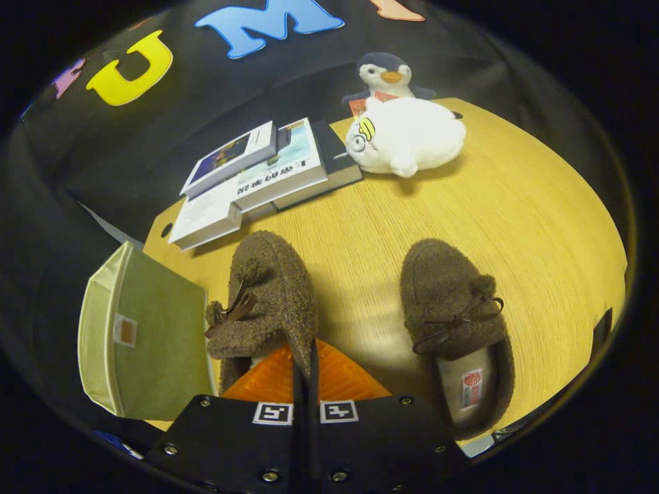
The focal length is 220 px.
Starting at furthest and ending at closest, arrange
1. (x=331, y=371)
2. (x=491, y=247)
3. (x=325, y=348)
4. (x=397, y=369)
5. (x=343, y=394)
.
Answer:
1. (x=491, y=247)
2. (x=397, y=369)
3. (x=325, y=348)
4. (x=331, y=371)
5. (x=343, y=394)

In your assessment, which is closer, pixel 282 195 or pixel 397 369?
pixel 397 369

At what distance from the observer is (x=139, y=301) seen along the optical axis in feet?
0.631

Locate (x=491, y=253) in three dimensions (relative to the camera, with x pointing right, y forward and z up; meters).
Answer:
(0.203, 0.227, -0.006)

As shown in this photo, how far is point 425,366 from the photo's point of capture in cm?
19.0

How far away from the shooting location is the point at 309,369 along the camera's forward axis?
0.102m

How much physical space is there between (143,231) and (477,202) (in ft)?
3.831

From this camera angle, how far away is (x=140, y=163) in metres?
0.523

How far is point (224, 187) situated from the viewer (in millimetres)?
373

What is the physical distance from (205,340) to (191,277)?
16.4 cm

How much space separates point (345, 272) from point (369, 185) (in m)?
0.169

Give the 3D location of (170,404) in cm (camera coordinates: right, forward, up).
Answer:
(-17.9, 14.5, -21.2)

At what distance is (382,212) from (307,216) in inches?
4.64

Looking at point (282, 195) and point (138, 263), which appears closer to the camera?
point (138, 263)

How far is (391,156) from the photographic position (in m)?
0.288

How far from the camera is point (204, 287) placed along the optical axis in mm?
350

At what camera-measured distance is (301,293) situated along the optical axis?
144mm

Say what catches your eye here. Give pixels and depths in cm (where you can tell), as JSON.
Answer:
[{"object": "white plush toy", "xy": [406, 137], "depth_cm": 26.6}, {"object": "wooden table", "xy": [513, 206]}, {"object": "penguin plush", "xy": [386, 75]}, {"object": "green fabric storage box", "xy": [149, 336], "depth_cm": 18.2}]
